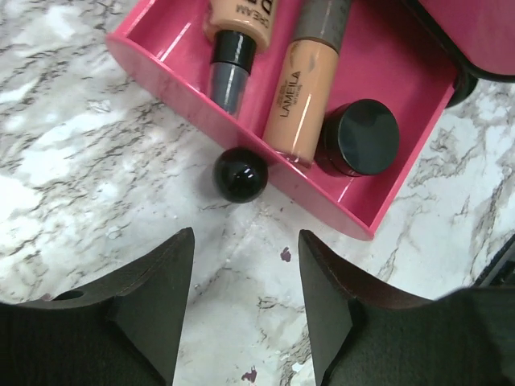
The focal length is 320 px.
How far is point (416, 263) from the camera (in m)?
0.255
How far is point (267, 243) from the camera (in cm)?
20.5
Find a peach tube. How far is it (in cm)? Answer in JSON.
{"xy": [299, 104], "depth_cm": 17.4}
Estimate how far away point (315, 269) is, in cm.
10.2
